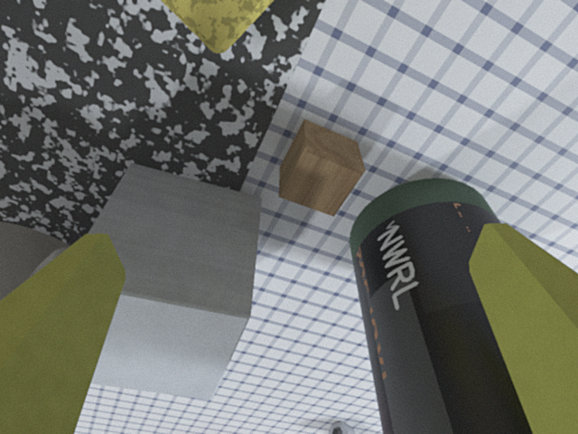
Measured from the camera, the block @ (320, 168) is 11.5 centimetres away.
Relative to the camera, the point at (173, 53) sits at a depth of 11.3 centimetres.
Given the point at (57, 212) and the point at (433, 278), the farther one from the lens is the point at (57, 212).
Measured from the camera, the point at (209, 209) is 13.2 centimetres away.
